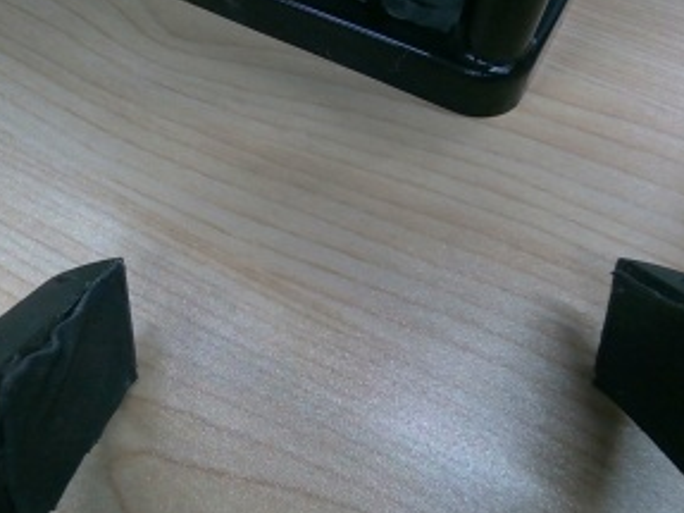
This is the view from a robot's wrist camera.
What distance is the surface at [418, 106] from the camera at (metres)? around 0.127 metres
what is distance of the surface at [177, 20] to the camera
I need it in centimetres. around 13.9 centimetres
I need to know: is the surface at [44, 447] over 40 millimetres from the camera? yep
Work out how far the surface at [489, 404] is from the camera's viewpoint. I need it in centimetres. around 9.5 centimetres
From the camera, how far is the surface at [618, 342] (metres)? around 0.081 metres
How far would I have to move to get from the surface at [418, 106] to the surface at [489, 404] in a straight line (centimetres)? around 7.1 centimetres
